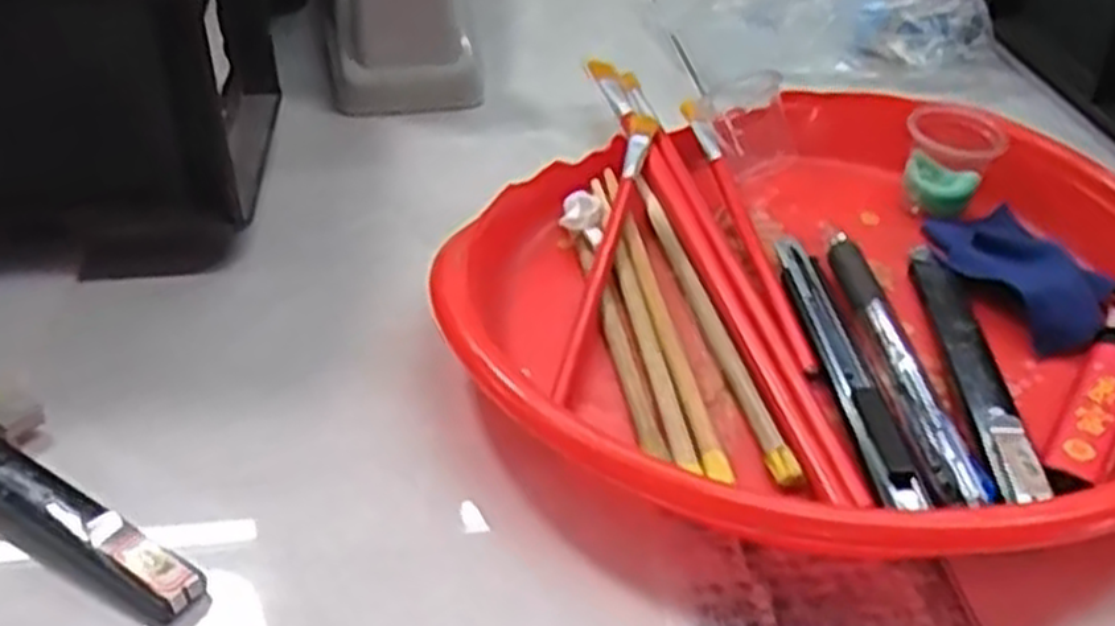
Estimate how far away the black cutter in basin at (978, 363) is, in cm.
33.4
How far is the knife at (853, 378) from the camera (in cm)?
33.6
